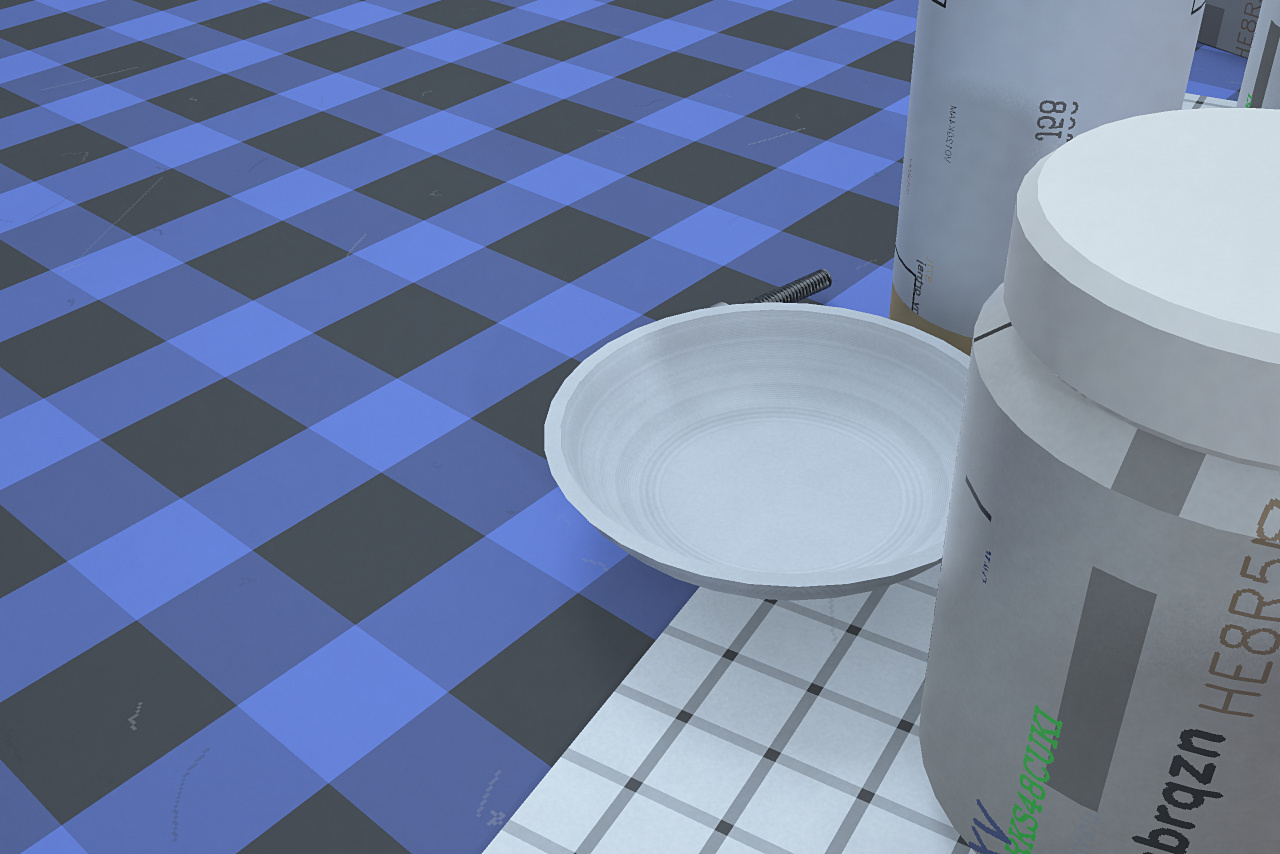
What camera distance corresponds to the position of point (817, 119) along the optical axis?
1.322 ft

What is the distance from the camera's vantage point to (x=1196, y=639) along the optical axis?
13.6cm

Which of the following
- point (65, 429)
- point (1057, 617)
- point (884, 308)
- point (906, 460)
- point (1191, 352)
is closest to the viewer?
point (1191, 352)

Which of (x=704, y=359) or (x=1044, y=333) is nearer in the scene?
(x=1044, y=333)

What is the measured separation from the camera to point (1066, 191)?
14.4cm

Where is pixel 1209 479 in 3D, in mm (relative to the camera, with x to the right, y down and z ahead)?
(57, 5, 129)

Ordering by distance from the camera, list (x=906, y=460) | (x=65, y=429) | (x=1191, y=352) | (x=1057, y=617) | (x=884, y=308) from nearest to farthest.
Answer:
(x=1191, y=352) < (x=1057, y=617) < (x=906, y=460) < (x=65, y=429) < (x=884, y=308)

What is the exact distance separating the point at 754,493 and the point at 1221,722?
0.12 metres

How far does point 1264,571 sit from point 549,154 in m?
0.29

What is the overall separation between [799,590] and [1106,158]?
0.08 meters

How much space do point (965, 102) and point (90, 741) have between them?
0.620 feet

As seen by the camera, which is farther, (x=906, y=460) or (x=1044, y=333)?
(x=906, y=460)

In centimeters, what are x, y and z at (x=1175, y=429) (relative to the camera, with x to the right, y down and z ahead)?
(5.3, 0.0, 12.8)

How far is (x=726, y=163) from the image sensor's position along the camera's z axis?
0.38 metres

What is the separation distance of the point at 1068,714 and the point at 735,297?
0.18m

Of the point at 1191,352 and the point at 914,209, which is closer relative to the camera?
the point at 1191,352

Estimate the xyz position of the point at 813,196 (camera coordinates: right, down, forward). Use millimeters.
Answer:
(48, -64, 359)

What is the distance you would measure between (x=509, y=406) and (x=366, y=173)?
13.2cm

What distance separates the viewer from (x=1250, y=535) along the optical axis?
0.13m

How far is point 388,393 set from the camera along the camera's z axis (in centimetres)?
28.6

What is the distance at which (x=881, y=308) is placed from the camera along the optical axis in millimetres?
309

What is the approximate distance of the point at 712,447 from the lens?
25.8 centimetres

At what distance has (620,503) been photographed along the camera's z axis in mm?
239
